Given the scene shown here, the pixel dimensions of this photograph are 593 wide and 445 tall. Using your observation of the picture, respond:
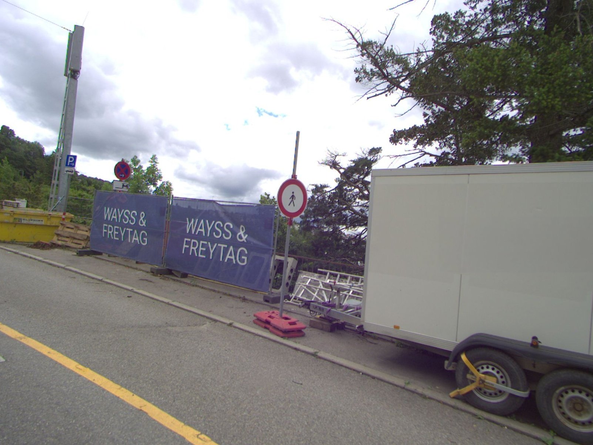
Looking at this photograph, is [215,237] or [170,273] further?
[170,273]

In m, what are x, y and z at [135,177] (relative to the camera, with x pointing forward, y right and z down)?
(14.69, -6.52, -1.75)

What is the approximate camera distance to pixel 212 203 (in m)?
8.65

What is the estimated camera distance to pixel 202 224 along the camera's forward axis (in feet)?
28.7

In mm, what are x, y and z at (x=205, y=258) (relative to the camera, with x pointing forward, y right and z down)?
(8562, -2159, 820)

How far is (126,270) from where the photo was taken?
31.4ft

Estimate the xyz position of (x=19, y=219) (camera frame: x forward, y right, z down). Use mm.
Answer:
(12173, -9335, -84)

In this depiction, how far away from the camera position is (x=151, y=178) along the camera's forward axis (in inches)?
623

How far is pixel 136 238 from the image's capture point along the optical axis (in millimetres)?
9996

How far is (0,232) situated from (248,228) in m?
9.57

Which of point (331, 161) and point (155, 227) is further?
point (331, 161)

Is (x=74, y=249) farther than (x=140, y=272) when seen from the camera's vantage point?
Yes

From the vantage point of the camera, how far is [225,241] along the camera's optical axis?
826cm

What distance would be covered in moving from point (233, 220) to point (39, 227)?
867 centimetres

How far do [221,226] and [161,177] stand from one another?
29.3 ft

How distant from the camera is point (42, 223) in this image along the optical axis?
41.4ft

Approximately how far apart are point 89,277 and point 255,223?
4.02 m

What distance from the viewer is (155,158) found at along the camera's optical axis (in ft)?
52.0

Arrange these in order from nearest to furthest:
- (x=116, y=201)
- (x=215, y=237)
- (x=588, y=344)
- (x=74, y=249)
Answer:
1. (x=588, y=344)
2. (x=215, y=237)
3. (x=116, y=201)
4. (x=74, y=249)

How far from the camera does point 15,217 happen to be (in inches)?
478

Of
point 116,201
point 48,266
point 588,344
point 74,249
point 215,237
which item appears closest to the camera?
point 588,344

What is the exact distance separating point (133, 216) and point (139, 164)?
7120 millimetres

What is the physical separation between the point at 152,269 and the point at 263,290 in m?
3.32
